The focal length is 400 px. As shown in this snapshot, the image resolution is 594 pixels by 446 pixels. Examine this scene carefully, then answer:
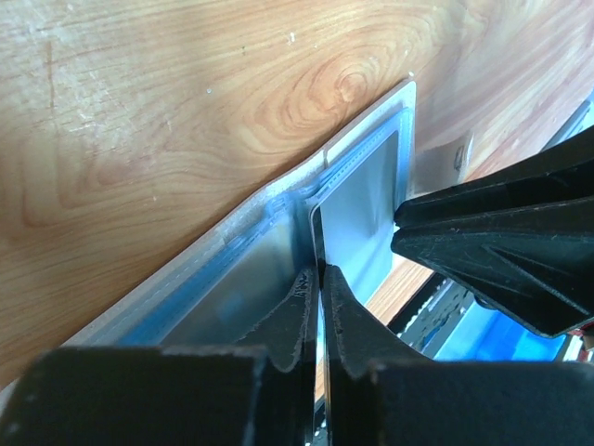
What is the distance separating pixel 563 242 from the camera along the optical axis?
137mm

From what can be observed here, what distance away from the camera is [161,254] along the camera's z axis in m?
0.103

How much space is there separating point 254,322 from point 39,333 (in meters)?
0.060

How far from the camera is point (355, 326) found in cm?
8.9

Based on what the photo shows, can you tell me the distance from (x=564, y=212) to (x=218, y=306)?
119mm

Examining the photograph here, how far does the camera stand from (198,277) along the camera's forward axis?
4.28 inches

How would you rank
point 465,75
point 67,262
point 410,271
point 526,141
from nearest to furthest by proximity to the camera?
point 67,262 → point 465,75 → point 410,271 → point 526,141

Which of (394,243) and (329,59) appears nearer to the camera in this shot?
(329,59)

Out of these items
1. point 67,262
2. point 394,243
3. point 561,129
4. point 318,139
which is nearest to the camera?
point 67,262

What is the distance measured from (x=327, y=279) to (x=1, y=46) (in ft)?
0.306

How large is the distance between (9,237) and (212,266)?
4.6 centimetres

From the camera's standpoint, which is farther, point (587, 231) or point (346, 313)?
point (587, 231)

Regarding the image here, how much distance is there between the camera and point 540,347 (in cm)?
71.0

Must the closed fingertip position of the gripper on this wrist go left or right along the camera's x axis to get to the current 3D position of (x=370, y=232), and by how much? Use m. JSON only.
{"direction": "right", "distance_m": 0.022}

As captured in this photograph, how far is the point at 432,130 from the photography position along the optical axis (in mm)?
192

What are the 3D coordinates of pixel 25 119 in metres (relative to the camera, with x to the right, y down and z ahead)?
(-0.046, -0.018, 0.071)

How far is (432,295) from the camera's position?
32.1 centimetres

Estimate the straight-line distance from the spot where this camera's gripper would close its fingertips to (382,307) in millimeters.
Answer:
104

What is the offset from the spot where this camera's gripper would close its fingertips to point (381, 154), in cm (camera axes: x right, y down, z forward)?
(2.3, -4.5, 0.4)

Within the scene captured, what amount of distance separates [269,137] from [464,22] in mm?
120

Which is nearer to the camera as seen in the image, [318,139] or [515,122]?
[318,139]

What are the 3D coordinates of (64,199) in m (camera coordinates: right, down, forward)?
(-0.045, -0.005, 0.081)

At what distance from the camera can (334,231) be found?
0.148 metres

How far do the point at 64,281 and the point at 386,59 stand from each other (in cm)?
12.0

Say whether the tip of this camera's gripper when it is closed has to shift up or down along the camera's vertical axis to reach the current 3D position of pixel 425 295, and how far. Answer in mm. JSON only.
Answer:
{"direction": "down", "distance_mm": 39}

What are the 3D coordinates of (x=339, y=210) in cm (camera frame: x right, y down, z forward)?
(1.6, -0.4, 14.5)

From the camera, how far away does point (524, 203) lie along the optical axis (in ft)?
0.522
